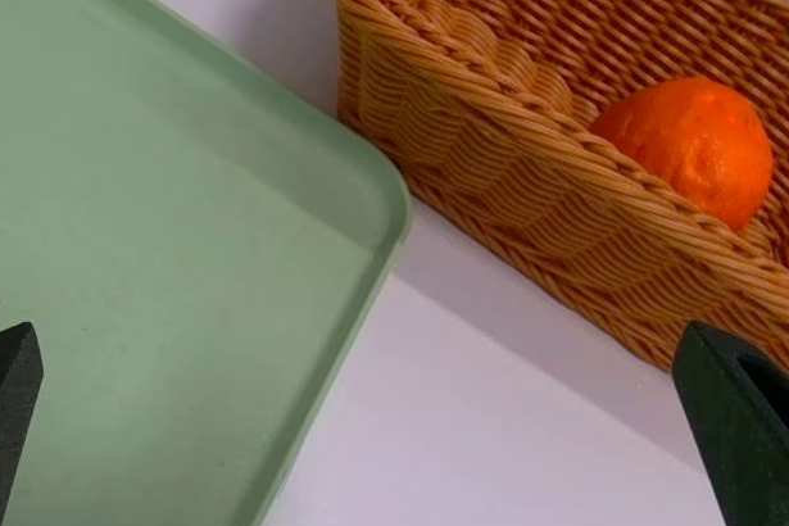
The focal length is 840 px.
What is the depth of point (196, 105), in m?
0.340
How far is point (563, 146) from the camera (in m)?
0.277
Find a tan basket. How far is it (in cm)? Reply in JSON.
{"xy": [517, 18], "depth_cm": 42.1}
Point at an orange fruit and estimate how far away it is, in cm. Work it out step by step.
Pixel: (683, 125)
Endpoints: (638, 93), (769, 186)
Size in the image = √((769 − 638)² + (186 − 93)²) = 161 px
Real size ≈ 6.3 cm
Distance from the camera = focal length × real size ÷ size in the image = 840 × 6.3 ÷ 161 = 32.9 cm
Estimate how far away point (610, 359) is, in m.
0.365
